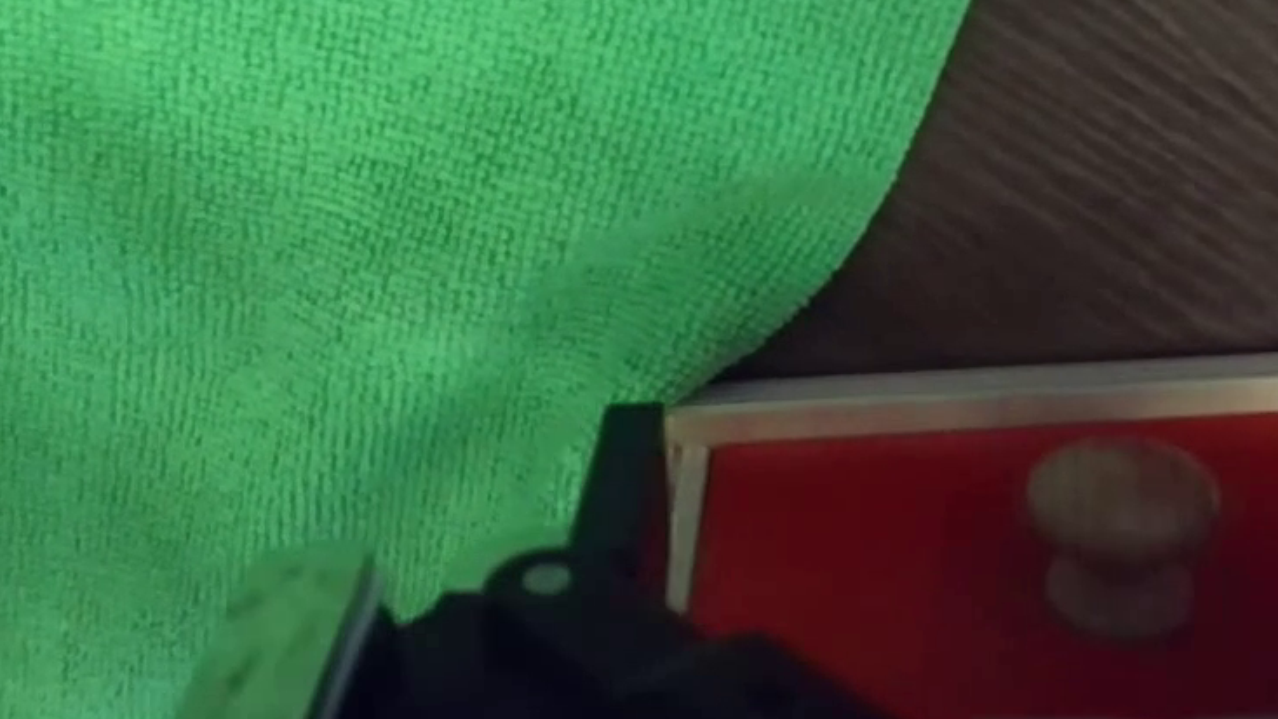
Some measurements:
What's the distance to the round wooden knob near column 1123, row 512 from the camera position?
around 0.177 metres
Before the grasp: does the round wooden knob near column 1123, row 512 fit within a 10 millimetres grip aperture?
no
